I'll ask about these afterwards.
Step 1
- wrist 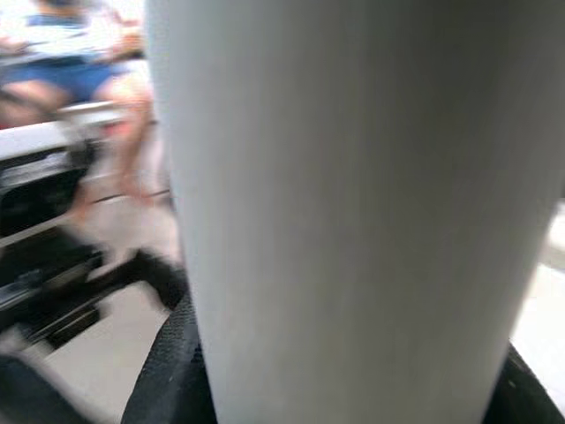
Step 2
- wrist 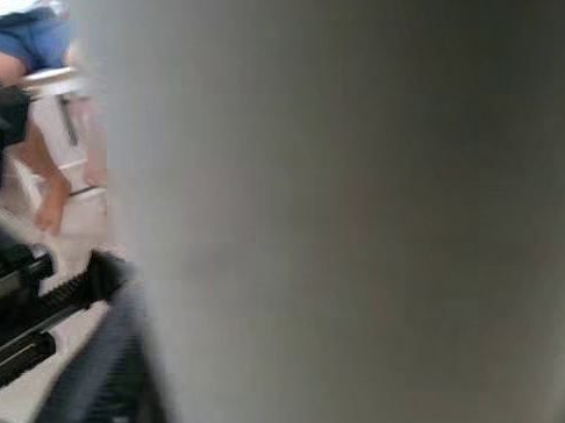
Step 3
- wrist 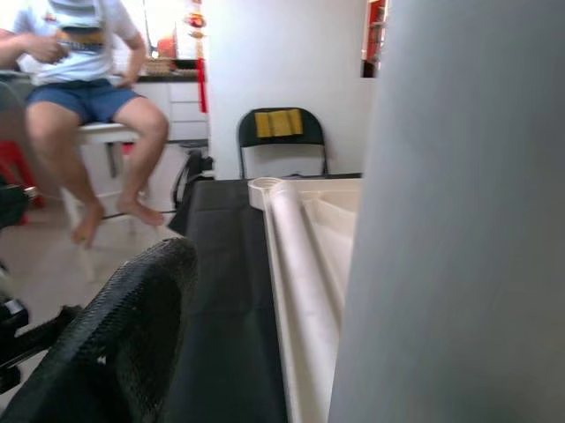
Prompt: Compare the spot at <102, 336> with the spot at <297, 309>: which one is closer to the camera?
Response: spot at <102, 336>

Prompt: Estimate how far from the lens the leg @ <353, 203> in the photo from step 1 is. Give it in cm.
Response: 4.3

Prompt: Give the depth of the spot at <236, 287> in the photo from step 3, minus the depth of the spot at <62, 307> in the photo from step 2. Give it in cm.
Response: 22.8

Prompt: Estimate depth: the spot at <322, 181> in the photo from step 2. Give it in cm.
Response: 4.6

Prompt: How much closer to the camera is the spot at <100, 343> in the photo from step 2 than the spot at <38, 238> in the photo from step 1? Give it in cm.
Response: 9.9

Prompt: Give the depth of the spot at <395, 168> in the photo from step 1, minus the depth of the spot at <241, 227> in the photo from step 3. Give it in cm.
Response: -50.3

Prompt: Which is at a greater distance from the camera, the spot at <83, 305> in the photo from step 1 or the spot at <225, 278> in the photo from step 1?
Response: spot at <83, 305> in the photo from step 1

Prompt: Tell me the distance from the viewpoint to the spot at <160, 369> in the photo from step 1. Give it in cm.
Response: 6.0

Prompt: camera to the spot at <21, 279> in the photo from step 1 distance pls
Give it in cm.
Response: 16.1

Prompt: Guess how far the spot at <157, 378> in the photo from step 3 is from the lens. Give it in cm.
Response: 7.1

